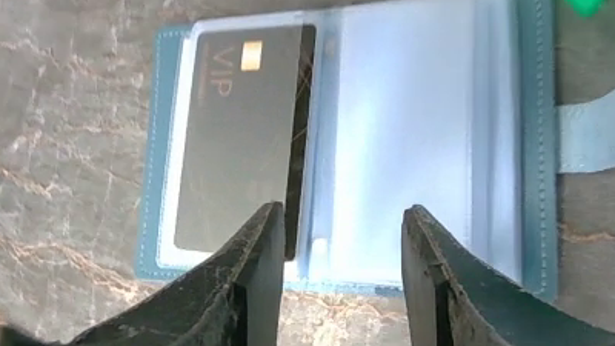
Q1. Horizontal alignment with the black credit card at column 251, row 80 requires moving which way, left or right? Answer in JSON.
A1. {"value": "left"}

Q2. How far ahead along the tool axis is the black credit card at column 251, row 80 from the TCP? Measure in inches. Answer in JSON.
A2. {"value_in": 3.2}

